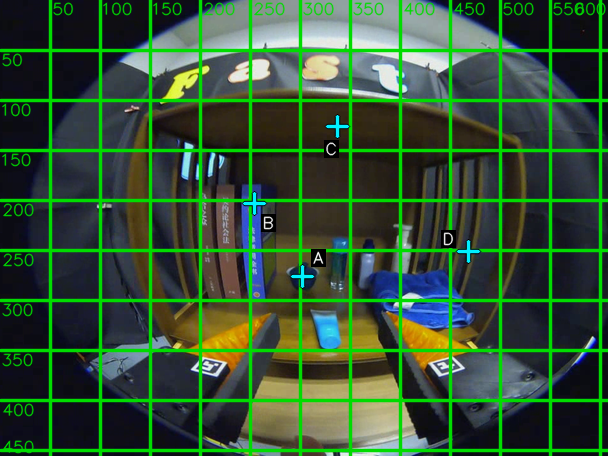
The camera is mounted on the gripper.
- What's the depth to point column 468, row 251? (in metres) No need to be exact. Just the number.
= 0.30
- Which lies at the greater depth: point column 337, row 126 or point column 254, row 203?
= point column 254, row 203
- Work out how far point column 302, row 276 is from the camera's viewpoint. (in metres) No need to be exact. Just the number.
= 0.45
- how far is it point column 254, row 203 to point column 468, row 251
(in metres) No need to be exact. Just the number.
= 0.42
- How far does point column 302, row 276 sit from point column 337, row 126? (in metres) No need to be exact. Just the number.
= 0.35
